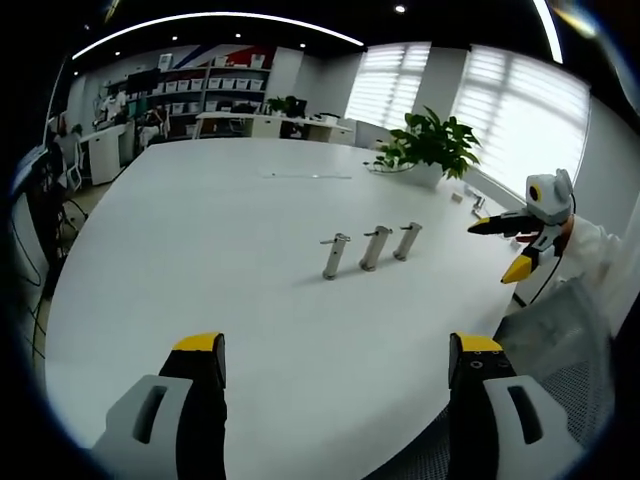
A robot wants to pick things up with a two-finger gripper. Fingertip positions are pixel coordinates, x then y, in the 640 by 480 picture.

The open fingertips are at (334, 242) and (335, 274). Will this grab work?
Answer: Yes

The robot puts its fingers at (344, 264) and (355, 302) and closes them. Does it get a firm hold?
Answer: No

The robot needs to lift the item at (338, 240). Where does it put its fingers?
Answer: [[298, 252], [361, 260]]

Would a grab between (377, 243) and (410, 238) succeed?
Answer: No

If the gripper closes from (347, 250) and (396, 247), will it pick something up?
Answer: Yes

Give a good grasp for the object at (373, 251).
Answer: [[366, 239], [380, 257]]

